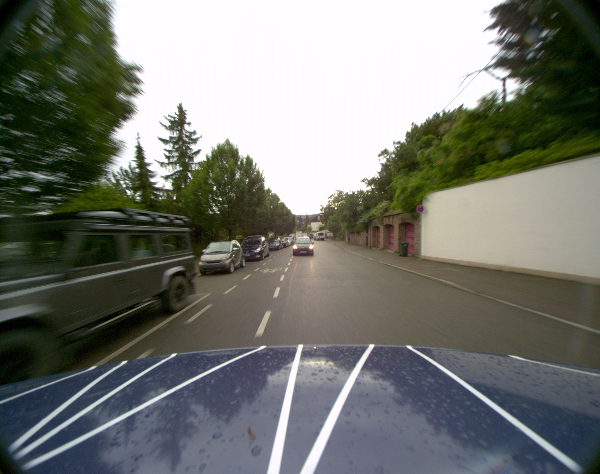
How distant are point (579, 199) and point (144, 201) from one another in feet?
64.3

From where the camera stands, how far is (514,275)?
22.5 feet

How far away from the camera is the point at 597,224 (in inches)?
193

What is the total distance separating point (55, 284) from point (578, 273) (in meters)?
10.3

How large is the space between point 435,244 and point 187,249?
11.2 meters

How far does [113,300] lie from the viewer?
323cm

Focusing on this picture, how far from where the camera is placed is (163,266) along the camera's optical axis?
4.50 m

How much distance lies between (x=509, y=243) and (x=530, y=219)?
0.98m

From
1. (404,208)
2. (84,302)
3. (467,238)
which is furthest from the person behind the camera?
(404,208)

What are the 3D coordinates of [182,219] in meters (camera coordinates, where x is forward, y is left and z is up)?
(18.29, 10.30, 1.76)

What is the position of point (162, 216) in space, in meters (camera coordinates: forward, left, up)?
(14.30, 9.44, 1.52)

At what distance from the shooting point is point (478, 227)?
819cm

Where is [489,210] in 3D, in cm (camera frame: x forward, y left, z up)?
(768, -686, 104)

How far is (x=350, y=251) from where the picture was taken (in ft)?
68.1

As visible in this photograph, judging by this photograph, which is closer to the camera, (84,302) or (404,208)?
(84,302)

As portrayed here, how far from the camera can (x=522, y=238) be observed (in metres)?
6.57

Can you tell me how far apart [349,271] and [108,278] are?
28.3ft

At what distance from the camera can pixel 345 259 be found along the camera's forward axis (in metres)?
15.0

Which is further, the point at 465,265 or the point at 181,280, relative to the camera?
the point at 465,265

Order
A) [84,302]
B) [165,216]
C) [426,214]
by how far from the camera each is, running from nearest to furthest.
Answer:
[84,302], [426,214], [165,216]

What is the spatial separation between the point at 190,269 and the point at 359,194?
28.3 metres

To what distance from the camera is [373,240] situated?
2172 centimetres

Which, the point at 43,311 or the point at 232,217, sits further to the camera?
the point at 232,217
